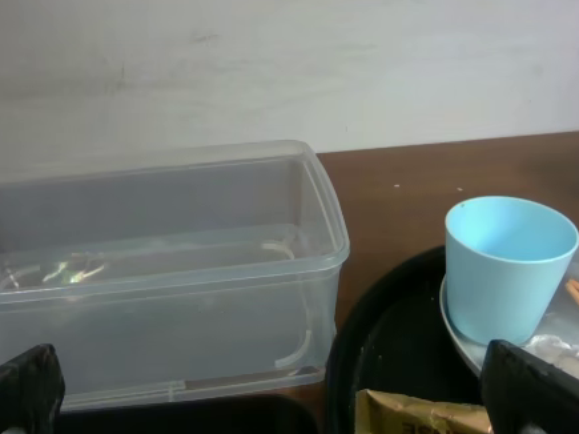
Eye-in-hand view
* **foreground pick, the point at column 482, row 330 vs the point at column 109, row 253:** point at column 482, row 330
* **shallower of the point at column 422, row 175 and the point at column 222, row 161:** point at column 222, row 161
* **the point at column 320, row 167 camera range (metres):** 0.34
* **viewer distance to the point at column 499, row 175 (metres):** 0.54
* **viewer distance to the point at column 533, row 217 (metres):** 0.30
